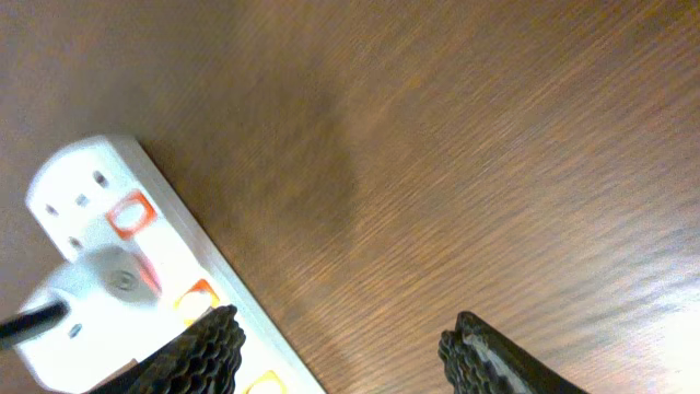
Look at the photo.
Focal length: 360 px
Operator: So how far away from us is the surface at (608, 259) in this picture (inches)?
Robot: 5.5
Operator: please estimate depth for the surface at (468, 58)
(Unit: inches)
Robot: 5.7
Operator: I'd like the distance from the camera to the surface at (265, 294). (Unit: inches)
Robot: 7.4
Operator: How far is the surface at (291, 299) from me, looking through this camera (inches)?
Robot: 7.2
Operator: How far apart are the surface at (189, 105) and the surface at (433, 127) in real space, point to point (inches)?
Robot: 5.0
